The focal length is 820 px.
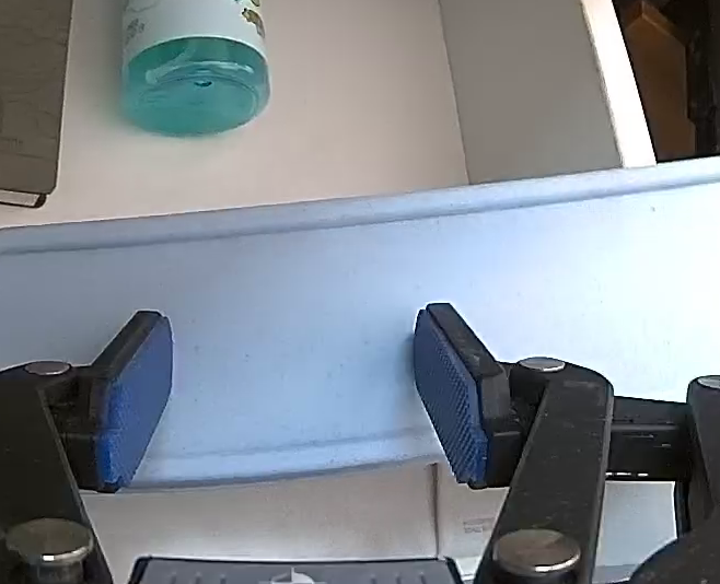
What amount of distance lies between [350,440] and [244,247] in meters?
0.041

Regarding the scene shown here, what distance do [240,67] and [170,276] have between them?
0.280 ft

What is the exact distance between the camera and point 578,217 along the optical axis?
164 mm

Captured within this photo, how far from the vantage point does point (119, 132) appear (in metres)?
0.226

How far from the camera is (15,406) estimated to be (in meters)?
0.089

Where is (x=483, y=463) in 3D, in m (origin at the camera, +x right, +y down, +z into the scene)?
(0.016, 0.022, 0.104)

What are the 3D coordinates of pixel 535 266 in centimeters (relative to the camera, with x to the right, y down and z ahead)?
(3.5, -0.4, 16.2)

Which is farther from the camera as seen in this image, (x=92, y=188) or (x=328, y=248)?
(x=92, y=188)

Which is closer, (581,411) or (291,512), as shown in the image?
(581,411)

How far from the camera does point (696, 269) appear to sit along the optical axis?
161 mm

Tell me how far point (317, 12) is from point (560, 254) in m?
0.156

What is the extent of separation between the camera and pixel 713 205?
0.163 m

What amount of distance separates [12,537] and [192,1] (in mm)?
174

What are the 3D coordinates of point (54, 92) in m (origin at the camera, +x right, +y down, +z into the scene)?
(-0.083, -0.052, 0.208)

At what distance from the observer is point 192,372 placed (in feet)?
0.486

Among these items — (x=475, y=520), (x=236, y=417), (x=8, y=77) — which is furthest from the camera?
(x=475, y=520)

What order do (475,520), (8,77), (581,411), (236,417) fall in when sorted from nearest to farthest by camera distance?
(581,411), (236,417), (8,77), (475,520)

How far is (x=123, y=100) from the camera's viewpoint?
22.9 cm

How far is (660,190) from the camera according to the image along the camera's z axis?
6.46 inches

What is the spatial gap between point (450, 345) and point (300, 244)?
0.139ft

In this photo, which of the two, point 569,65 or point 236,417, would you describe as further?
point 569,65

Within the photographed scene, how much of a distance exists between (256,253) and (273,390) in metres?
0.027

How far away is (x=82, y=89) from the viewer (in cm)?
22.2
